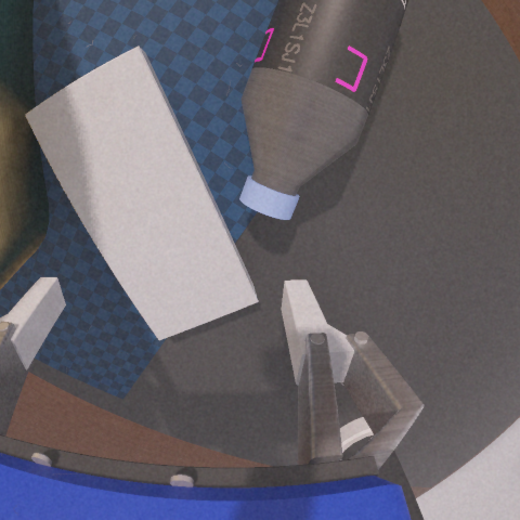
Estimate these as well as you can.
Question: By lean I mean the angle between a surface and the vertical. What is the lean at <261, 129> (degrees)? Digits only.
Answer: 31

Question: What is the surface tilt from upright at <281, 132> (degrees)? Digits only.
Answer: 49

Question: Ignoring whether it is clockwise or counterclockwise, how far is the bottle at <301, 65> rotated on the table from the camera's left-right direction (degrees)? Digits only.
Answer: 69

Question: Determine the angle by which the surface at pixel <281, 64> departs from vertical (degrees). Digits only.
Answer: 43

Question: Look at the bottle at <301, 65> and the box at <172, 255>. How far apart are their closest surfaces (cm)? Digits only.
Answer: 1.5

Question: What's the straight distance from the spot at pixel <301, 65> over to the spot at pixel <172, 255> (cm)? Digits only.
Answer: 12.5

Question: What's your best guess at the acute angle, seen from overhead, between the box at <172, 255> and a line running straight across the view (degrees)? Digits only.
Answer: 69

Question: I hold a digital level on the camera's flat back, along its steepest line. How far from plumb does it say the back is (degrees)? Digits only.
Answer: 62

